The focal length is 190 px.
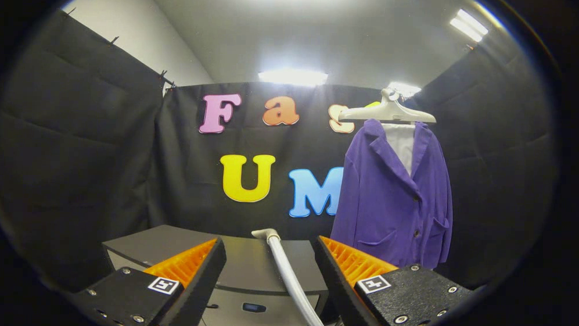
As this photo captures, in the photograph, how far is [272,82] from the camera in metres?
1.229

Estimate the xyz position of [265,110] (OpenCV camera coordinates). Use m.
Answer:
(-0.150, -0.380, 1.156)

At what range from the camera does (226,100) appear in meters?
1.115

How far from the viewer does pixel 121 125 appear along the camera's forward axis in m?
0.676

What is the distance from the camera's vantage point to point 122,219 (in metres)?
0.645

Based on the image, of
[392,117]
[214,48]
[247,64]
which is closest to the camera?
[392,117]

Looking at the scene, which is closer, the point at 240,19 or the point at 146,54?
the point at 146,54

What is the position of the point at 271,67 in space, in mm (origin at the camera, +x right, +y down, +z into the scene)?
(-240, -1661, 2555)

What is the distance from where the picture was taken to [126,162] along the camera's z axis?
2.362ft

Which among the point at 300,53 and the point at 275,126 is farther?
the point at 300,53

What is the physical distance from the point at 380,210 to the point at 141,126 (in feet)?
3.982

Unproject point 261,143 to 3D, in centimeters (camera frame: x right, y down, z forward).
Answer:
(-16.2, -12.9, 109.8)

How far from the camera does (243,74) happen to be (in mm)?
2671

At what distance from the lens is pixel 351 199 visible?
49.4 centimetres

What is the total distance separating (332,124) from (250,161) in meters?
0.582

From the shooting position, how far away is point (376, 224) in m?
0.463

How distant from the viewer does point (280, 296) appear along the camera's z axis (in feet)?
0.840

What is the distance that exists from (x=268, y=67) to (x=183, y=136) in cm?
216.7

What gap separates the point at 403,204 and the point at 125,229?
1.201 m

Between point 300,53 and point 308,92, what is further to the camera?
point 300,53

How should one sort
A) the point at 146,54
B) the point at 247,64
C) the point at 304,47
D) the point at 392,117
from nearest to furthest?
the point at 392,117 < the point at 146,54 < the point at 304,47 < the point at 247,64

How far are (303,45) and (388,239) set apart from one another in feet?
8.252

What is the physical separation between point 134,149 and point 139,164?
100mm
